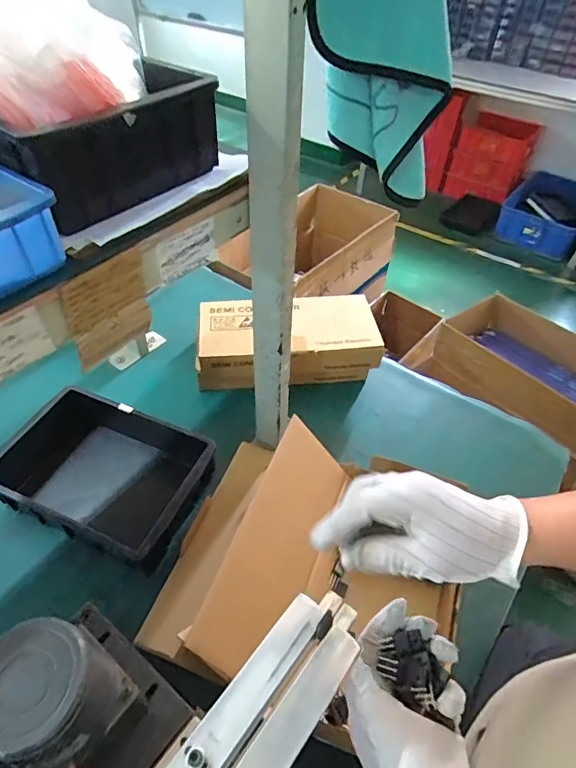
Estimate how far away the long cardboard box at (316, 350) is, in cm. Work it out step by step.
Endpoints: (196, 346), (382, 339)
Actual size ≈ 35.8 cm
Apparent size = √((382 - 196)² + (346 - 339)²) = 186 px
Focal length ≈ 460 px
Depth = focal length × actual size / apparent size = 460 × 35.8 / 186 = 88.5 cm
